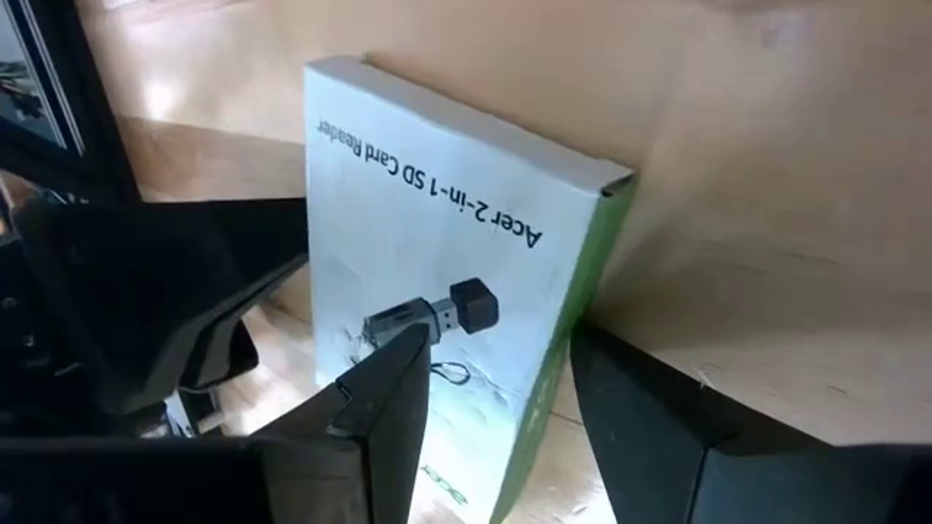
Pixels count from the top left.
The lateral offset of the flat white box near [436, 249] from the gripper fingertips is 1.7 cm to the left.
